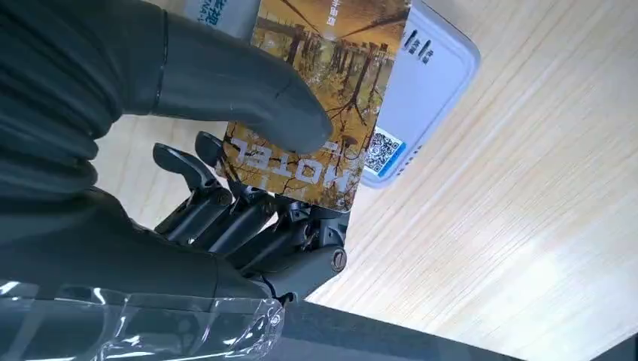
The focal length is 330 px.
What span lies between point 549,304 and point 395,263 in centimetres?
20.2

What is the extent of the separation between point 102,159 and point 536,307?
39.9cm

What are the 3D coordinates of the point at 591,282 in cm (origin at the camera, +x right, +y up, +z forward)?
(26.8, -9.8, 31.7)

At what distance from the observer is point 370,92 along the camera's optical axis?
4.94 inches

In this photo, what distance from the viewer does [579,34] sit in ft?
0.546

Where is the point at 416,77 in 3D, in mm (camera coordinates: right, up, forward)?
(46, 50, 154)

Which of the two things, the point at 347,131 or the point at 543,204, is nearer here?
the point at 347,131

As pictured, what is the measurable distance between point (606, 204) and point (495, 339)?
19.2 cm

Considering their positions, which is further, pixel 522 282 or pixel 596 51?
pixel 522 282

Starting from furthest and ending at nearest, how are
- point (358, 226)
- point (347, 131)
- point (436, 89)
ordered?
point (358, 226)
point (436, 89)
point (347, 131)

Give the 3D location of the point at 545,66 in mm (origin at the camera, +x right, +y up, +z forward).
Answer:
(123, 64, 176)

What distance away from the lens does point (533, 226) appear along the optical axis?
253 millimetres

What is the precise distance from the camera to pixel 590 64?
17.7 cm

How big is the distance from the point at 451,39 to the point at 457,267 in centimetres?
19.0

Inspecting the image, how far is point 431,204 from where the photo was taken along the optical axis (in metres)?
0.222

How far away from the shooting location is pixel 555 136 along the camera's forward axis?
0.204 m

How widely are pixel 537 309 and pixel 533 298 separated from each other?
0.082 ft

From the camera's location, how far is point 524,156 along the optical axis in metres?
0.210

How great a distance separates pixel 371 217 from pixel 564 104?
0.437 ft

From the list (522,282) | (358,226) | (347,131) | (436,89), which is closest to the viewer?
(347,131)

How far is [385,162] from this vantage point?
0.589 feet

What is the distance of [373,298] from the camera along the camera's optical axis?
10.86 inches

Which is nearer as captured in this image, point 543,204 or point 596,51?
point 596,51
